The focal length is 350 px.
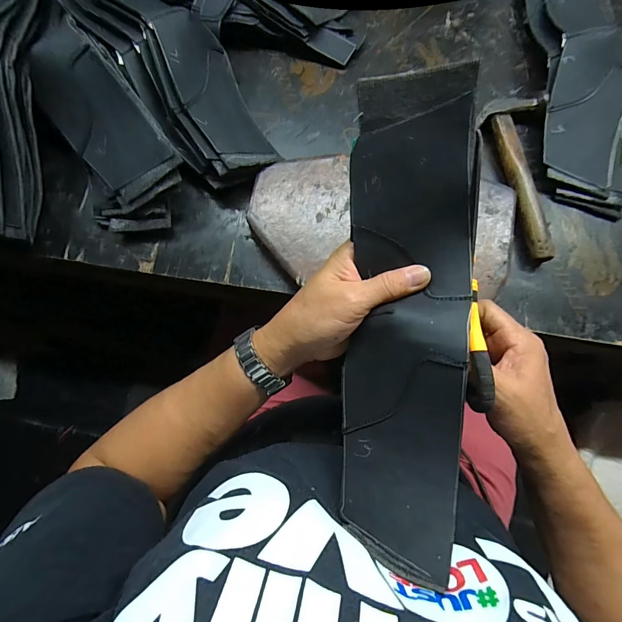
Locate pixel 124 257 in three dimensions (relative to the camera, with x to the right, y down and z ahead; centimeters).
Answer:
(-20.6, -6.0, 37.4)

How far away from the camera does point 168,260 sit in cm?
37.4

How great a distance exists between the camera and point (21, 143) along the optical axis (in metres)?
0.334

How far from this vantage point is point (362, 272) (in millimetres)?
262

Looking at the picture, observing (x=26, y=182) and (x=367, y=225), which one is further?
(x=26, y=182)

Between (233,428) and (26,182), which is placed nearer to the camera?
(233,428)

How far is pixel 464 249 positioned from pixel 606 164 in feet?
0.918

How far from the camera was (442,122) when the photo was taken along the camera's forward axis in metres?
0.217

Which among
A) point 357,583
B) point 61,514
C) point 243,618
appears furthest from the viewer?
point 61,514

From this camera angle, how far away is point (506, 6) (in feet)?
1.438

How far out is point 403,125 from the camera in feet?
0.722

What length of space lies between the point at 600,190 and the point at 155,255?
0.483 m

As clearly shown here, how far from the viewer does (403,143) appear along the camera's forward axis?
0.225 m

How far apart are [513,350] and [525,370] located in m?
0.017

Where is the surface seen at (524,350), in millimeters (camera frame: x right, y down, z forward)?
(157, 28, 267)

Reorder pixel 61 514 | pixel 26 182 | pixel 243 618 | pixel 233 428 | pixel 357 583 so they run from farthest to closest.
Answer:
pixel 26 182
pixel 233 428
pixel 61 514
pixel 357 583
pixel 243 618

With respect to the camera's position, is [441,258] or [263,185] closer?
[441,258]

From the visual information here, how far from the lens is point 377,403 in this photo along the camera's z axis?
0.839 ft

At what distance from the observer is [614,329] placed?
374 millimetres

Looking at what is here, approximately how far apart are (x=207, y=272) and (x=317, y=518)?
0.255 meters

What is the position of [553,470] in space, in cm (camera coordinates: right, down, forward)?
(17.0, 11.1, 25.9)

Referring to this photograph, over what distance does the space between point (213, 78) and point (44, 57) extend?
0.525 ft
